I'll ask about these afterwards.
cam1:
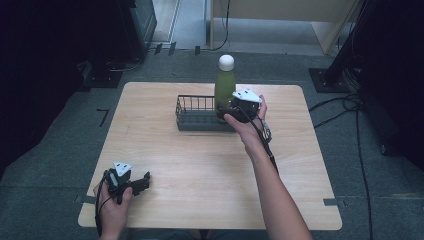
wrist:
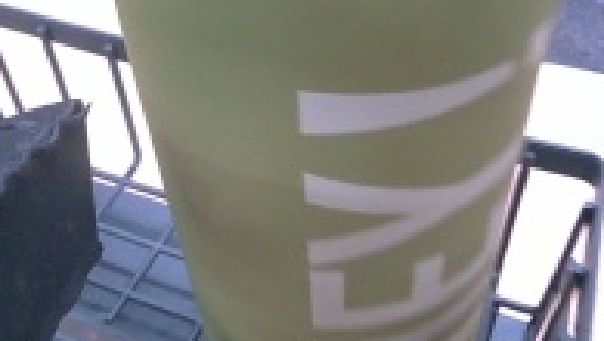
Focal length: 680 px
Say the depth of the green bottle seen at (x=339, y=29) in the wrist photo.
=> Looks like 0.078 m.
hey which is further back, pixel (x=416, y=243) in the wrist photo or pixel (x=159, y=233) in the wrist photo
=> Pixel (x=159, y=233) in the wrist photo lies farther out.
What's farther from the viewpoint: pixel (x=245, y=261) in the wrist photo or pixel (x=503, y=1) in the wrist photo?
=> Pixel (x=245, y=261) in the wrist photo is farther.
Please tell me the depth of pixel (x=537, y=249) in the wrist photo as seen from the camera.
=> It's 0.296 m away.
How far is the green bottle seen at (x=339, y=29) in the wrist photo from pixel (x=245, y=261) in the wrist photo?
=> Roughly 0.050 m.
